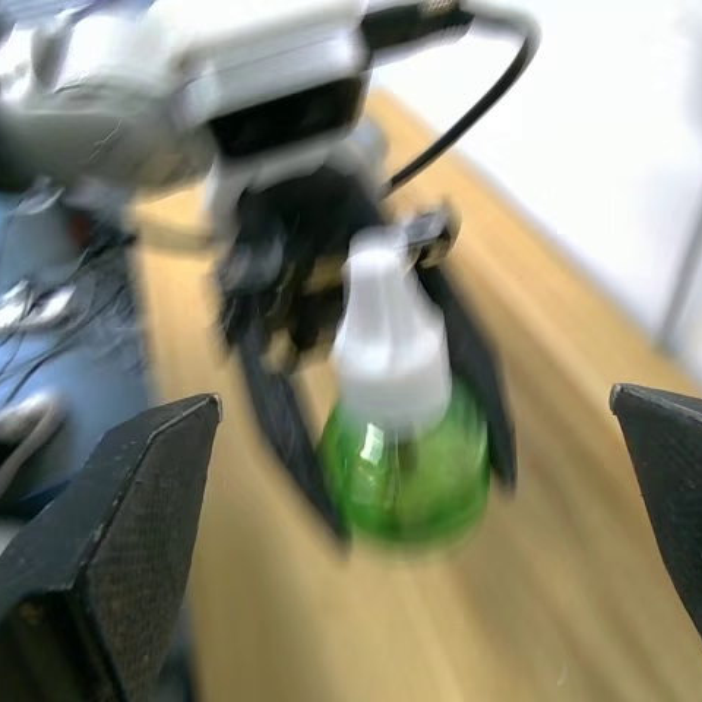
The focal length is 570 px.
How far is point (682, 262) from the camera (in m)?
0.331
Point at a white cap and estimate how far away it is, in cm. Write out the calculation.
Pixel: (391, 344)
Endpoints: (337, 338), (443, 324)
Span in pixels = √((443 - 337)² + (338 - 324)²) = 107 px
Actual span ≈ 2.4 cm
Distance from the camera = focal length × actual span / span in pixels = 570 × 2.4 / 107 = 12.8 cm
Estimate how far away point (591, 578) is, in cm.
28.1
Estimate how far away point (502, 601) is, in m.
0.278
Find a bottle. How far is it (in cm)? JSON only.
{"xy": [404, 442], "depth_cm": 13.5}
